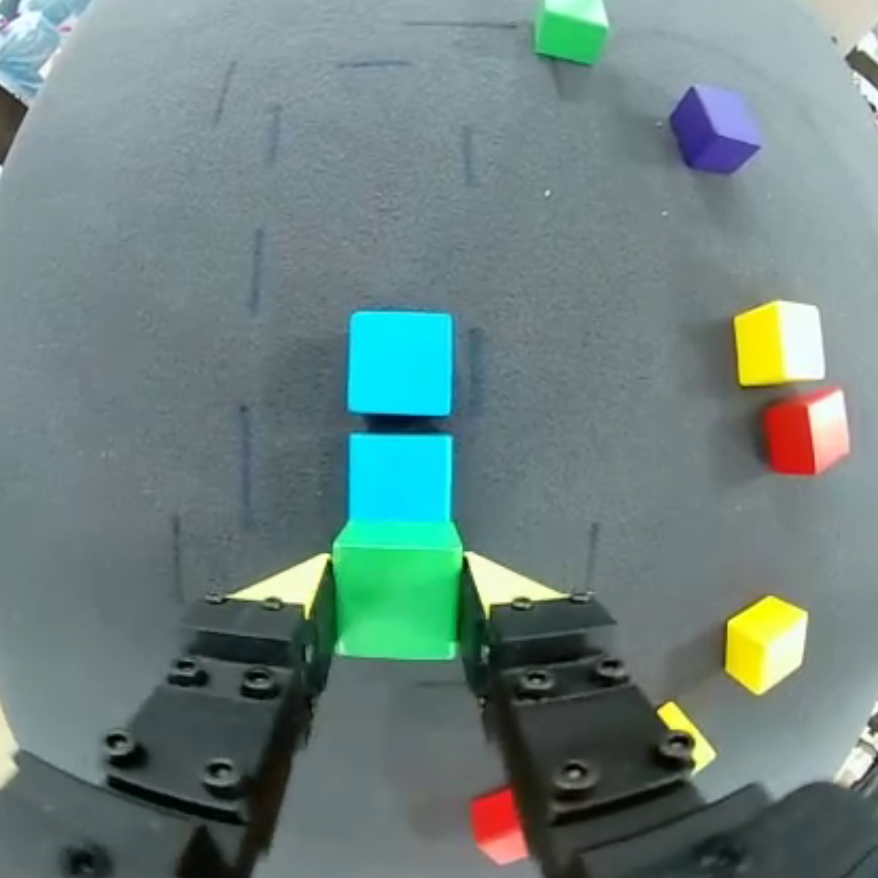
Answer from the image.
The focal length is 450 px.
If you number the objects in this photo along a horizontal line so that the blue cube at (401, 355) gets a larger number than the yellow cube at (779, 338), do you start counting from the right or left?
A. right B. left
A
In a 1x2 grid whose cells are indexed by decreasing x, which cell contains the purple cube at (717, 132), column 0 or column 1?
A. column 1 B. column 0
B
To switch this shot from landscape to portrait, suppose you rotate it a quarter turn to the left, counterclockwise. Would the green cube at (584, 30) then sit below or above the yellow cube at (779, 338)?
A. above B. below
B
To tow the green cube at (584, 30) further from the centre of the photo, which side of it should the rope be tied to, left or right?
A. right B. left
A
